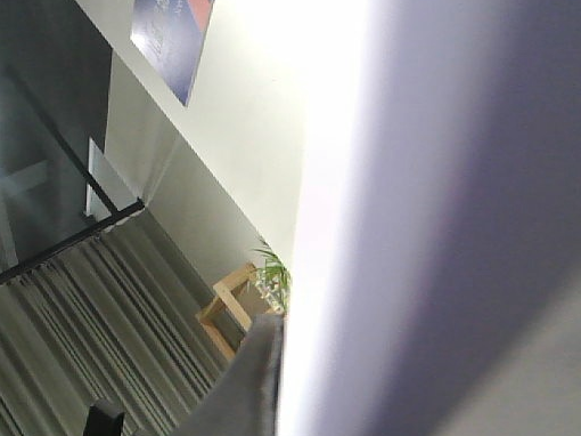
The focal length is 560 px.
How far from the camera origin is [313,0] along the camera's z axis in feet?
3.729

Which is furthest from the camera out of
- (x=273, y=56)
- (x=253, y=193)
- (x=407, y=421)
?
(x=253, y=193)

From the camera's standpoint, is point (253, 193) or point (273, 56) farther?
point (253, 193)

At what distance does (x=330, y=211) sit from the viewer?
0.270 feet

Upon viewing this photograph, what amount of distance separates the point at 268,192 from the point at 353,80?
5.119 ft

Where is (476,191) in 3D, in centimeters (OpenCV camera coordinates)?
(2.0, -0.3, 6.1)

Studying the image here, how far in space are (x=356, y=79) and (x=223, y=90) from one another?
4.981 ft

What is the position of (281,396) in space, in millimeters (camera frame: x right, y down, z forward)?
(-1, 25, 79)

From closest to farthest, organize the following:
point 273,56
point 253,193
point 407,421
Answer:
point 407,421 < point 273,56 < point 253,193

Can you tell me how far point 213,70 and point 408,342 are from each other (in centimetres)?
155.8

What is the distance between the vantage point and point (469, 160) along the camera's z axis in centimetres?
5.9

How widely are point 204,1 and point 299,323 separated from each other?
58.00 inches

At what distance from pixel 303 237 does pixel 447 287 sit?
2.2 cm

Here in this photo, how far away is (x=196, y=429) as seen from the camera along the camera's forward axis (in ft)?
0.248

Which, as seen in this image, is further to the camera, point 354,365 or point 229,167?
point 229,167

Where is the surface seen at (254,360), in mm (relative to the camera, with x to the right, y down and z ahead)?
(-6, 23, 89)

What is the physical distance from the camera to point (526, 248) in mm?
69

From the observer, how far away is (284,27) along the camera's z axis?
4.097ft

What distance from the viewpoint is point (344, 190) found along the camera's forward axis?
81 mm

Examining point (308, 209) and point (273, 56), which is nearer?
point (308, 209)

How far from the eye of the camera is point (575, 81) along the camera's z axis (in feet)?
0.226

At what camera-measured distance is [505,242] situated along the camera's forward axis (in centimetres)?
6.9
